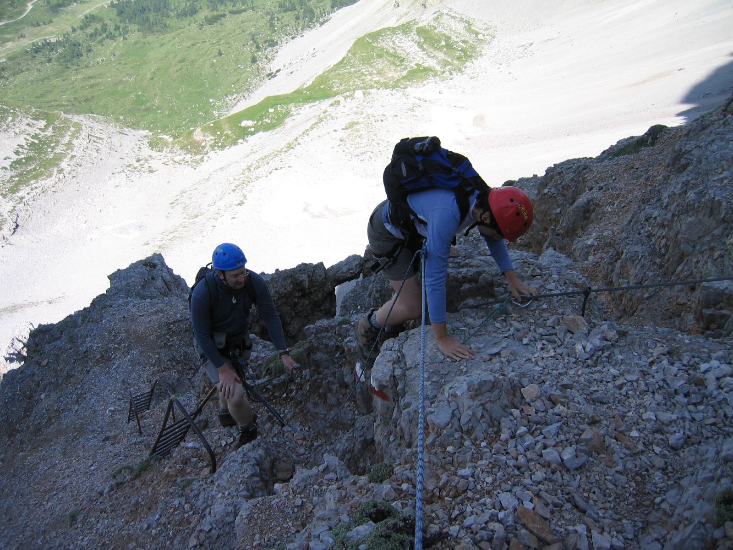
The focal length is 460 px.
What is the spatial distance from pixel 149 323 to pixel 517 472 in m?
12.9

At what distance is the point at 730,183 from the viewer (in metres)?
7.05

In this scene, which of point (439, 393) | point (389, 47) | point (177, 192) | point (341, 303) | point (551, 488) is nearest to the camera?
point (551, 488)

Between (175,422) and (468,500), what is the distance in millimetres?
6600

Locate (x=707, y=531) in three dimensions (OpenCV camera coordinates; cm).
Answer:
(205, 155, 279)

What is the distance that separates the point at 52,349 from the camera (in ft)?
47.1

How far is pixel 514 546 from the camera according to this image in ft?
10.6

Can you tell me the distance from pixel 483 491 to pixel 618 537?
952 mm

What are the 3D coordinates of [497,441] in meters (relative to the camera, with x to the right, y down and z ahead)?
(1.17, 1.48, 4.11)

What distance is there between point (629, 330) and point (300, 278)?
12.1 metres

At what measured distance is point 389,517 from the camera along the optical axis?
3729 millimetres

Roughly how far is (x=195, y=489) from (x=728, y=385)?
6295 mm

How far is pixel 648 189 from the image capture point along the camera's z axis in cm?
955

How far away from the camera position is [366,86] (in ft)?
172

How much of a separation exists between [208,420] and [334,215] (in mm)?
26336

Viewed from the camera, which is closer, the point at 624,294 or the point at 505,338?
the point at 505,338

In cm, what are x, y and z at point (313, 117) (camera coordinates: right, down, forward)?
(-513, -1516, 4441)

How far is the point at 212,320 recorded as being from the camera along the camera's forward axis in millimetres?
6438

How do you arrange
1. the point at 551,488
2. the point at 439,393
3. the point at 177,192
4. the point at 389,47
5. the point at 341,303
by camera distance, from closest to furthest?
the point at 551,488, the point at 439,393, the point at 341,303, the point at 177,192, the point at 389,47

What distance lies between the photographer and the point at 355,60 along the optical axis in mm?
59312

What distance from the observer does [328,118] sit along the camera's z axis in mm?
43156

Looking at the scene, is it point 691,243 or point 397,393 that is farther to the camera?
point 691,243
